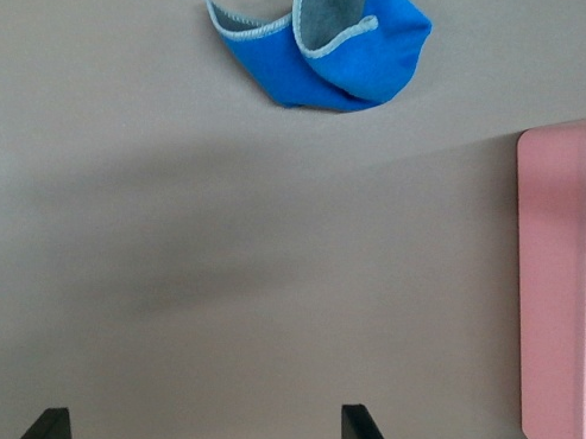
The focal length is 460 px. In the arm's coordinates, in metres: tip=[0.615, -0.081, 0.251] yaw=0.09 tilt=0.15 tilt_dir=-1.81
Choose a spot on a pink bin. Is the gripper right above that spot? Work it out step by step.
Pink bin: at (566, 160)
Where the gripper would land: (237, 239)
Error right in the picture ≈ 0.231 m
Error up in the picture ≈ 0.074 m
Picture right, in the arm's axes = (cos(yaw), sin(yaw)) = (cos(0.09), sin(0.09)) = (0.996, 0.090)
Picture up, in the arm's axes = (-sin(yaw), cos(yaw)) = (-0.090, 0.996)
Move = error right · picture right + error up · picture up = 0.231 · (0.996, 0.090) + 0.074 · (-0.090, 0.996) = (0.223, 0.094) m
Target = tip + move = (0.615, -0.081) + (0.223, 0.094) = (0.838, 0.013) m
Length of the move = √(0.223² + 0.094²) = 0.242 m
Lined up (within 0.02 m)? 0.242 ≥ 0.02, so no
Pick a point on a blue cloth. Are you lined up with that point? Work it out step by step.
Blue cloth: at (345, 52)
Where the gripper would land: (237, 239)
Error right in the picture ≈ 0.073 m
Error up in the picture ≈ 0.143 m
Picture right, in the arm's axes = (cos(yaw), sin(yaw)) = (cos(0.09), sin(0.09)) = (0.996, 0.090)
Picture up, in the arm's axes = (-sin(yaw), cos(yaw)) = (-0.090, 0.996)
Move = error right · picture right + error up · picture up = 0.073 · (0.996, 0.090) + 0.143 · (-0.090, 0.996) = (0.060, 0.149) m
Target = tip + move = (0.615, -0.081) + (0.060, 0.149) = (0.675, 0.068) m
Length of the move = √(0.060² + 0.149²) = 0.161 m
Lined up (within 0.02 m)? 0.161 ≥ 0.02, so no
